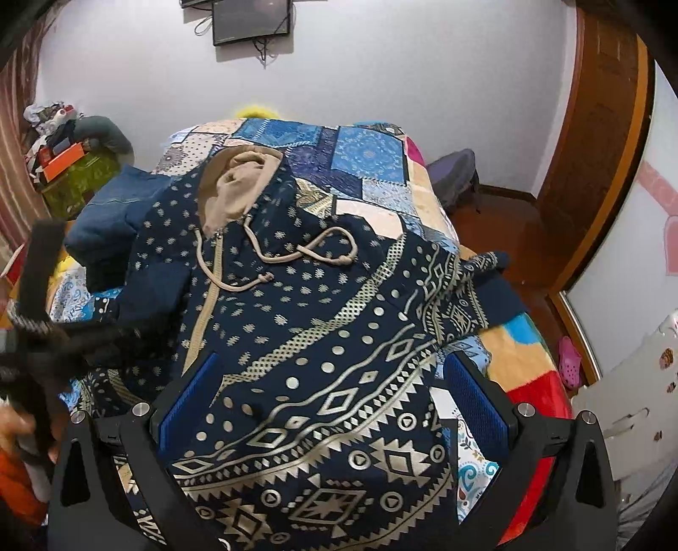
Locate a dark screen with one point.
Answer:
[252, 19]

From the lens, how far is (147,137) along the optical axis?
3.737ft

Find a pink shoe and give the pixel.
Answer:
[570,360]

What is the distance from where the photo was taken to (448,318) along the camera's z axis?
0.767 feet

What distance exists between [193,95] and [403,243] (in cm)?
150.0

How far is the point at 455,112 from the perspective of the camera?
1202mm

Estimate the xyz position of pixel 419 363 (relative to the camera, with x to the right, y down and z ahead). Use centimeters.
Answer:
(6.3, 5.9, 17.3)

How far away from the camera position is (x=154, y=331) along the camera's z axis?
7.83 inches

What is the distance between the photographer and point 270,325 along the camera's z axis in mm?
213

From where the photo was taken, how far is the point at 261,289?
0.927 feet

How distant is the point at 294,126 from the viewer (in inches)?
26.27

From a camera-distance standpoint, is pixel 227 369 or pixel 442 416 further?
pixel 227 369

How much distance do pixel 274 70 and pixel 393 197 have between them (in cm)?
109.8

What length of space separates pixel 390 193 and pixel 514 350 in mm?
443

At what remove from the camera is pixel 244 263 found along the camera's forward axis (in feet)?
1.029

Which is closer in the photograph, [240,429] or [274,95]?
[240,429]

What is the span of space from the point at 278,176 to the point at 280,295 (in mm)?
219

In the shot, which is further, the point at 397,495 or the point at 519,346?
the point at 519,346

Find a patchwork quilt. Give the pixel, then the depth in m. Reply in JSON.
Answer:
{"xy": [368, 151], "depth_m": 0.644}

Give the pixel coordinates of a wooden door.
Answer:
(601,139)

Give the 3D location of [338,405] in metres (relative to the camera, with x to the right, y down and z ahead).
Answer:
(0.004, 0.076, 0.147)
